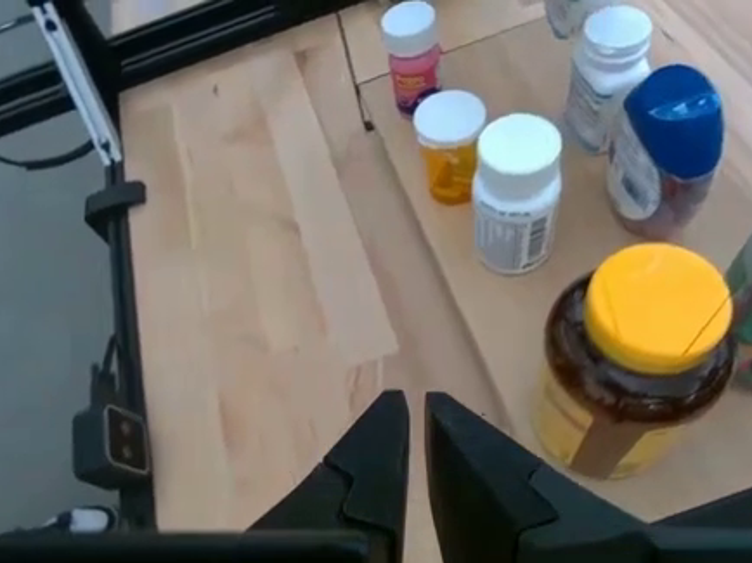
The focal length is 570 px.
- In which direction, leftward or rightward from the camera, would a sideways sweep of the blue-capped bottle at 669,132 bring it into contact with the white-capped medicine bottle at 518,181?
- Leftward.
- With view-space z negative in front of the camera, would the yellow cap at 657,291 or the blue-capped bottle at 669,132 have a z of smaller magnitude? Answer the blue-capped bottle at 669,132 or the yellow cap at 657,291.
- The yellow cap.
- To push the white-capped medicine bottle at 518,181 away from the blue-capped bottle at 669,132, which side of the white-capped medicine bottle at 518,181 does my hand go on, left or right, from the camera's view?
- Right.
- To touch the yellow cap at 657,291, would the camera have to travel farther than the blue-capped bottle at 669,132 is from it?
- No.
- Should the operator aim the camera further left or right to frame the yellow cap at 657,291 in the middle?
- Right.
